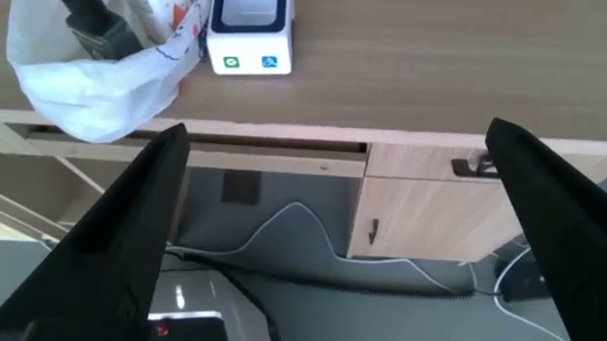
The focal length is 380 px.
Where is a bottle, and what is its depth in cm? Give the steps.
Location: (101, 30)
Edge pixels: (75, 34), (107, 9)
Size in the image = √((107 - 75)² + (34 - 9)²) = 41 px
Real size ≈ 4.0 cm
Distance = focal length · real size / size in the image = 380 · 4.0 / 41 = 37.1 cm
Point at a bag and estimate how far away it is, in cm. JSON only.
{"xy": [99, 97], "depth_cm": 37.3}
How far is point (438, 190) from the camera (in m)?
0.584
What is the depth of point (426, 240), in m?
0.813
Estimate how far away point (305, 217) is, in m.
1.095
